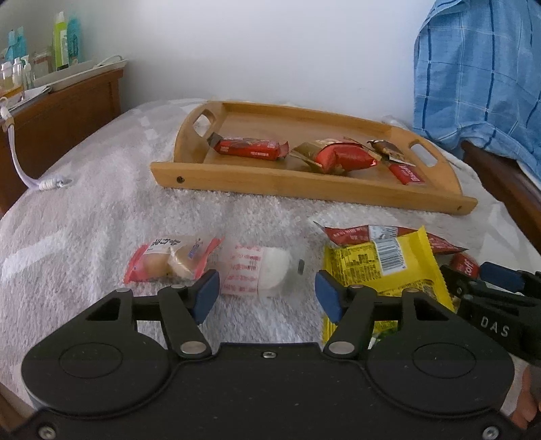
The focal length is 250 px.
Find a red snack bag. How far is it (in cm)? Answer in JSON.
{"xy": [247, 147], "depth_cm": 27.8}
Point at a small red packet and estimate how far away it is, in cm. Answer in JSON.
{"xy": [406, 173], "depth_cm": 28.8}
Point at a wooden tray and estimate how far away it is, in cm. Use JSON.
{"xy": [196, 167], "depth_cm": 22.4}
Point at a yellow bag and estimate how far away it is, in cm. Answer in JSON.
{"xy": [395, 265], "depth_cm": 16.0}
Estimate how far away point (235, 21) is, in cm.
51.6
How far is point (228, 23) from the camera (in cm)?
51.8
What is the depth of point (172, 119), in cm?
41.3
